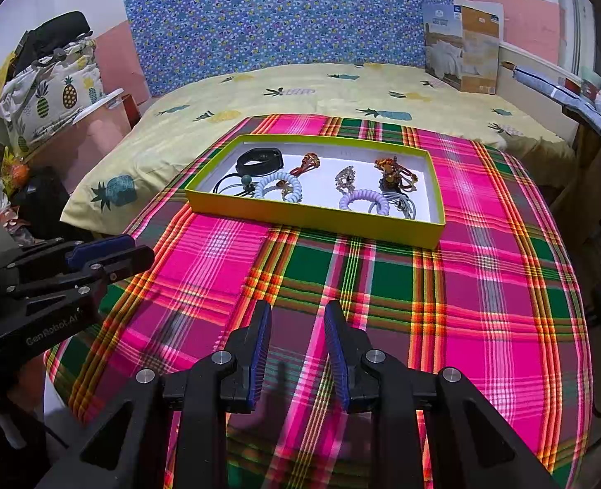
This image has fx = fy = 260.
* **far object the spot at pixel 481,73 vs the spot at pixel 348,196:** the spot at pixel 481,73
* **front-most of the spot at pixel 270,83, the spot at pixel 124,330:** the spot at pixel 124,330
* **distance camera to the spot at pixel 317,233:** 25.4 cm
